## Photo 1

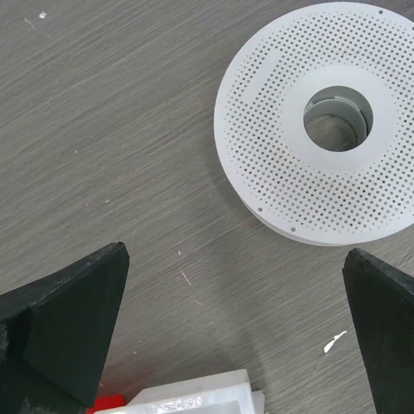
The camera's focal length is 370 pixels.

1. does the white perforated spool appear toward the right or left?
right
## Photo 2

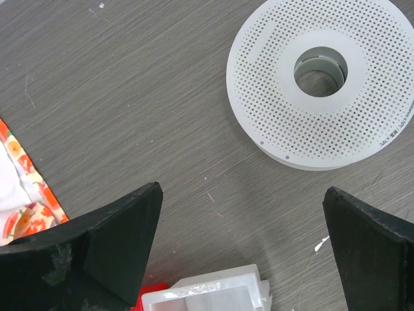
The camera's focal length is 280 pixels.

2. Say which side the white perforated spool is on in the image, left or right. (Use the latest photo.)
right
